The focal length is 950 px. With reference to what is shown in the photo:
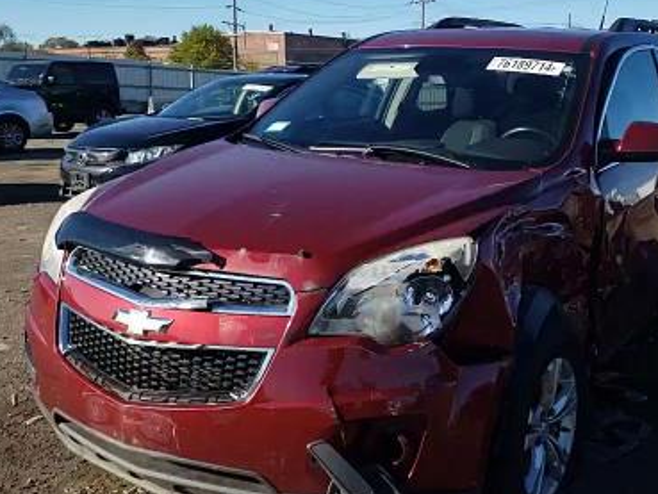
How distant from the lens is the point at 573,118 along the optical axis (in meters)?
3.94

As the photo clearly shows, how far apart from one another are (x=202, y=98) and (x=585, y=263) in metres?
8.71

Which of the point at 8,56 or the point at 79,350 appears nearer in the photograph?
the point at 79,350

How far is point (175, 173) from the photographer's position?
3774mm

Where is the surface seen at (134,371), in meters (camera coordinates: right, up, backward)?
(-0.60, -0.39, -3.03)

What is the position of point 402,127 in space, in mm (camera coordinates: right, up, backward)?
(320, 521, -4136)

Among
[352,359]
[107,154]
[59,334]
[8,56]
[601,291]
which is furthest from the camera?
[8,56]

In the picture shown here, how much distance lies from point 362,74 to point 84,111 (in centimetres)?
2345

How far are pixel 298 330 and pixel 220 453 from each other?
439 mm

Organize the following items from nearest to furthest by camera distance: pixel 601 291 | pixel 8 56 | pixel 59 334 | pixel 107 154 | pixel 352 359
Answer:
pixel 352 359 < pixel 59 334 < pixel 601 291 < pixel 107 154 < pixel 8 56

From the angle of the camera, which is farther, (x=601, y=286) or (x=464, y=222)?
(x=601, y=286)

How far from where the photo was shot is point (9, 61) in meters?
39.9

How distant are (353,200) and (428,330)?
24.2 inches

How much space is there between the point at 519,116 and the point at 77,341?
2.04 metres

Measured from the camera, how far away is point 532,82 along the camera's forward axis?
13.8 feet

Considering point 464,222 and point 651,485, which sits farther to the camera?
point 651,485

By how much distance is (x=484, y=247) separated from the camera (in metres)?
3.03

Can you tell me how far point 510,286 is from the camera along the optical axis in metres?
3.12

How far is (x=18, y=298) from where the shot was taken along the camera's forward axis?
22.7ft

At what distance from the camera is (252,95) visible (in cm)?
1167

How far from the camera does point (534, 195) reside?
341 cm

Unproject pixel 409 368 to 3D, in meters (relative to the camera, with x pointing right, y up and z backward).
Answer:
(0.23, -0.35, -2.76)

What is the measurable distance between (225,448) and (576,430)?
1453 millimetres
